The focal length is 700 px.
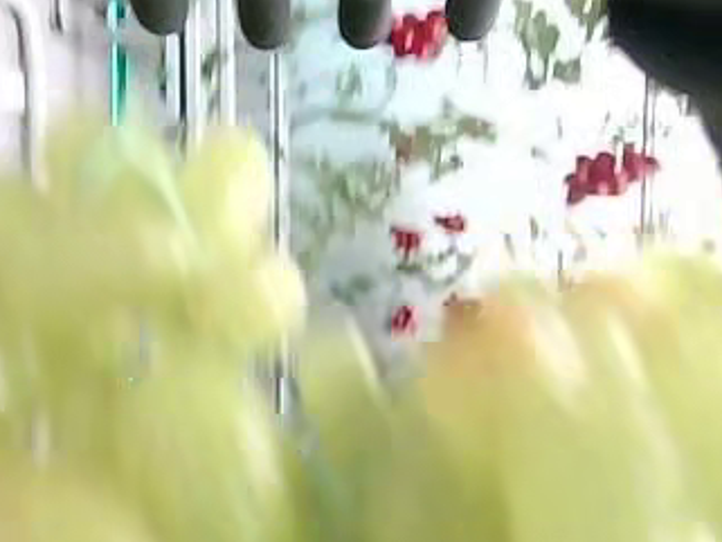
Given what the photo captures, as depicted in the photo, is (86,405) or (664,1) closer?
(664,1)

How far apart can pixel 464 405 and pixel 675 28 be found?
5.3 cm

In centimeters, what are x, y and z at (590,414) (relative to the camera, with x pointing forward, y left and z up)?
(8.9, -2.8, -1.7)

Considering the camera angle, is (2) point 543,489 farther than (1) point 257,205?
No

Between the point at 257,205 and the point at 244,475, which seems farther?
the point at 257,205

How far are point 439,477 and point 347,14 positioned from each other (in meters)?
0.117

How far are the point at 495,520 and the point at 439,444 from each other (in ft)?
0.042

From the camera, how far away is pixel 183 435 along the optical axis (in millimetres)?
95

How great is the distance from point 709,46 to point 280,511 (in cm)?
7.4

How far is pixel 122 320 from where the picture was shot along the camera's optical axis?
0.334 feet

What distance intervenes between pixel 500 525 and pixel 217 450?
37 millimetres

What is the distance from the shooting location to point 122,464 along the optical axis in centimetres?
9.3

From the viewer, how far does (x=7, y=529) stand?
8.9 centimetres

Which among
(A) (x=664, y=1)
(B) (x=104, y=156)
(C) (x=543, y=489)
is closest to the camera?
(A) (x=664, y=1)

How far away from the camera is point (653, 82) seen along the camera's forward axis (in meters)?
0.073

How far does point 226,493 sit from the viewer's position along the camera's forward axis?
0.094 metres

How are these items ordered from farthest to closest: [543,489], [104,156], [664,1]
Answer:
[104,156] > [543,489] > [664,1]

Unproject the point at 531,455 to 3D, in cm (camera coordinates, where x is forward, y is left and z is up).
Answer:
(8.8, -2.1, -2.2)

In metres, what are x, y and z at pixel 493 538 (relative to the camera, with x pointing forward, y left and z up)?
(0.087, -0.016, -0.032)

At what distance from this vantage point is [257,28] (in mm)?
167

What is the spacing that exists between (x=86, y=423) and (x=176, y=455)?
1.4cm

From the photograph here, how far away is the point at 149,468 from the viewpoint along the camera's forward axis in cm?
9.3

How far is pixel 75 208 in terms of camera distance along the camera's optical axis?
10.8 centimetres
